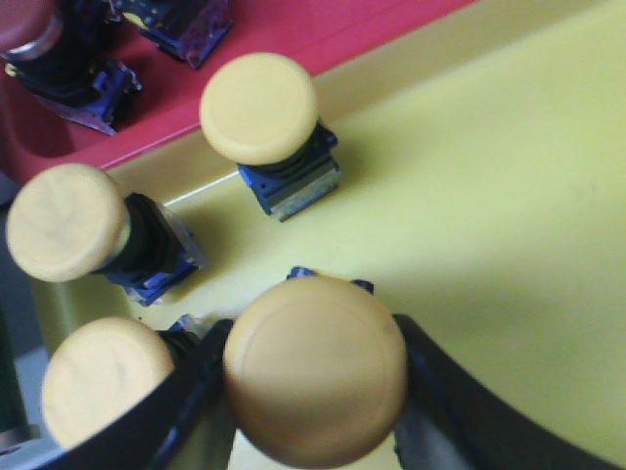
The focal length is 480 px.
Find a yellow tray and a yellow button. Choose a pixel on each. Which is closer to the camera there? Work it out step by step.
Yellow tray: pixel (479, 206), depth ≈ 21.1 cm
Yellow button: pixel (316, 354), depth ≈ 9.1 cm
Comparison: 9.1 < 21.1
Answer: yellow button
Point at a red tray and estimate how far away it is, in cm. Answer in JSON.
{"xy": [284, 31], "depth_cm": 24.7}
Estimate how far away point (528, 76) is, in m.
0.224
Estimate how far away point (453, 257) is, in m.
0.207
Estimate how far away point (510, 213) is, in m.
0.208
